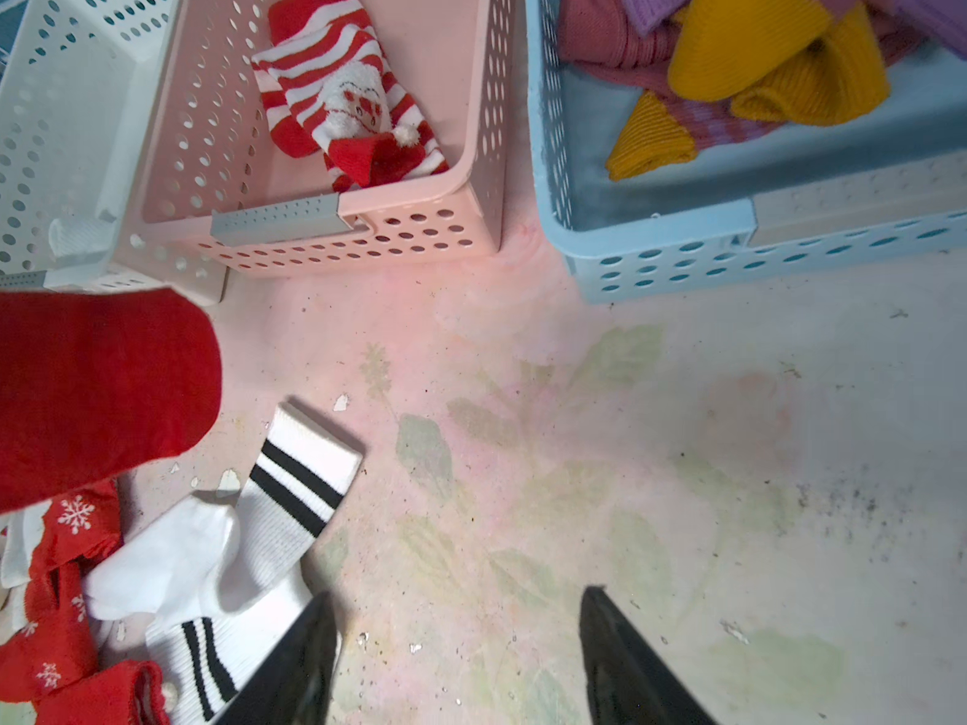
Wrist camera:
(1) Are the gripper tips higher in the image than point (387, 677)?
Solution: Yes
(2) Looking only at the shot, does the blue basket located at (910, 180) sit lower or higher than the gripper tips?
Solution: Higher
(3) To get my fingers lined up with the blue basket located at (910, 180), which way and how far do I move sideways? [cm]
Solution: Right: 13.3 centimeters
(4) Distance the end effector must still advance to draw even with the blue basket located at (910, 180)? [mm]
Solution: 68 millimeters
